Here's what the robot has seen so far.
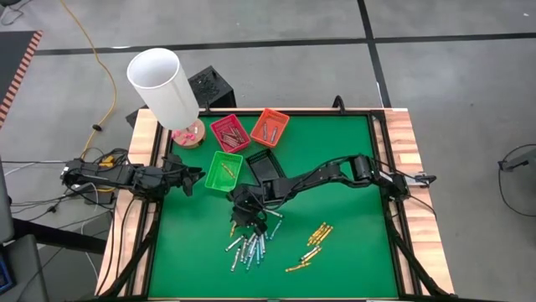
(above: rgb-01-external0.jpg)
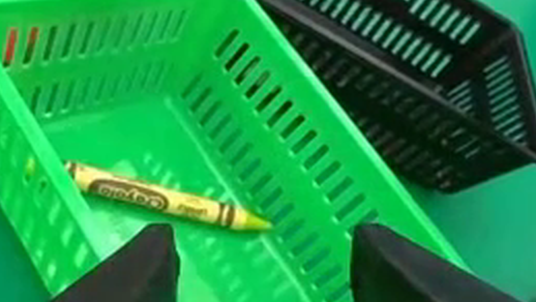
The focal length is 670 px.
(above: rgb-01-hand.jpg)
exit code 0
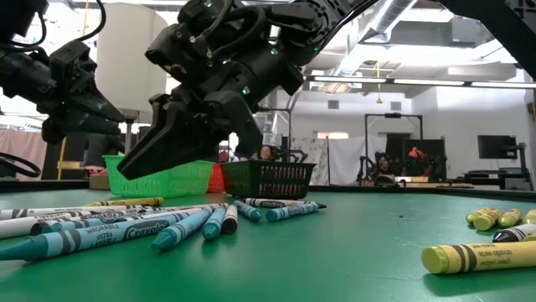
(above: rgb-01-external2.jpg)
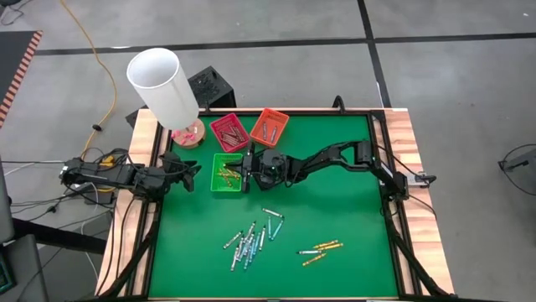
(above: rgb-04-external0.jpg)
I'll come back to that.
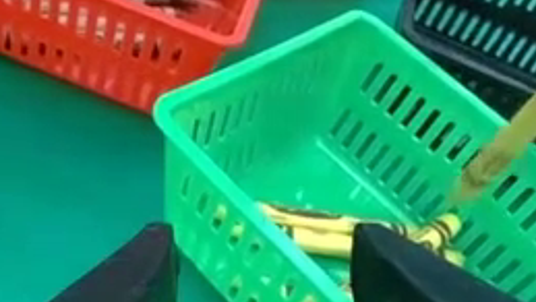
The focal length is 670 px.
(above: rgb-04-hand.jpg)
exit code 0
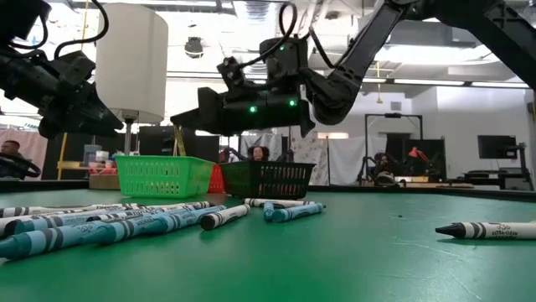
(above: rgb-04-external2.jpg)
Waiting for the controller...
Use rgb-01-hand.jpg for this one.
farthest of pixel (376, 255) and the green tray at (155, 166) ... the green tray at (155, 166)
